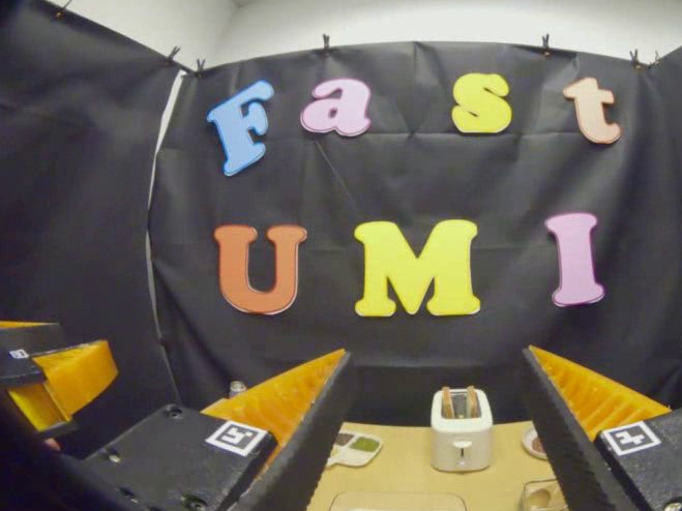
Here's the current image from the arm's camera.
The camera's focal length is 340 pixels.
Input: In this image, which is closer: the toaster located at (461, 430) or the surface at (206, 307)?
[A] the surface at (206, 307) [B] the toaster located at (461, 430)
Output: B
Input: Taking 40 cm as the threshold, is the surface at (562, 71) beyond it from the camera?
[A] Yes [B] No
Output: A
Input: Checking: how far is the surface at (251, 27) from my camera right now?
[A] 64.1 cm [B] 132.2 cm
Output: B
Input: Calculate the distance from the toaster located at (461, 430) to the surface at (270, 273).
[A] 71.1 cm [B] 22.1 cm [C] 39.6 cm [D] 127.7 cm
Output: A
